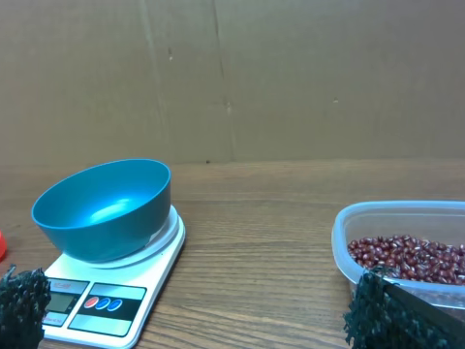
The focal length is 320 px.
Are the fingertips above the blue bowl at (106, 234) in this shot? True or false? False.
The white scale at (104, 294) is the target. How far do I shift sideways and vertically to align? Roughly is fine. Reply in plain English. The move is 108 mm to the left and 186 mm down.
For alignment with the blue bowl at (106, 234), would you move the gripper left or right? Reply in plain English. I'd say left.
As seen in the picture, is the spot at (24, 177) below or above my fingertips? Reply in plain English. The spot at (24, 177) appears above the fingertips in the picture.
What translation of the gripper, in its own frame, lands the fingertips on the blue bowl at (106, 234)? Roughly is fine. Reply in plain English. Measured from the fingertips in the tool frame, the blue bowl at (106, 234) lies 101 mm to the left, 118 mm down and 193 mm forward.
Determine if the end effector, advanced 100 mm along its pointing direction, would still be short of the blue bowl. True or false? true
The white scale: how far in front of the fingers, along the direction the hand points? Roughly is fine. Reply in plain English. The white scale is 179 mm ahead.
